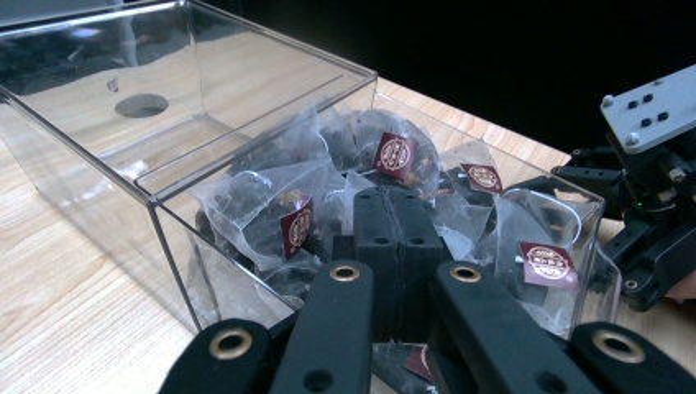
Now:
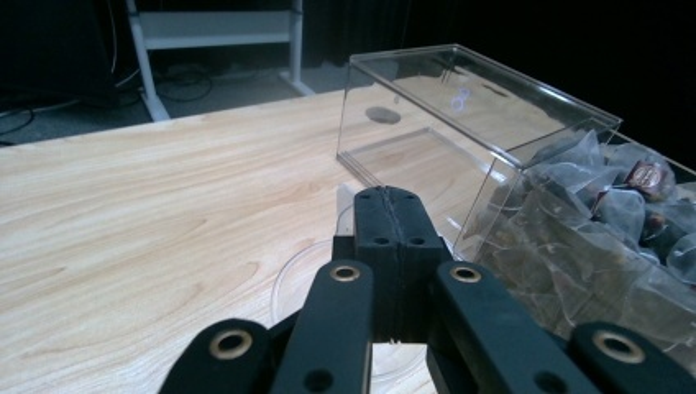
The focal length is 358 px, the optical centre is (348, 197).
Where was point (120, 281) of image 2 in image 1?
out of view
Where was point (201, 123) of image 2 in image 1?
out of view
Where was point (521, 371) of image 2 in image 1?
on the gripper
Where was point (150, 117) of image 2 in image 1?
out of view
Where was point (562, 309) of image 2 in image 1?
hidden
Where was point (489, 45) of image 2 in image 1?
out of view
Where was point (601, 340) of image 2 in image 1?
on the gripper
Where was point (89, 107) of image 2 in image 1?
out of view
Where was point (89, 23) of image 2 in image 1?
out of view
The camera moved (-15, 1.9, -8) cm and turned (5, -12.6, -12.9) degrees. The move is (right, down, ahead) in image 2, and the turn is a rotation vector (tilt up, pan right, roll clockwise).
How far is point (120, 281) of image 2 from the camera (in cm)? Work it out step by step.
In image 1: out of view, so can't triangulate
Estimated depth ≈ 24.3 cm
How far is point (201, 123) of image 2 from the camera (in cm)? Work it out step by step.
In image 1: out of view, so can't triangulate
Estimated depth ≈ 40.6 cm
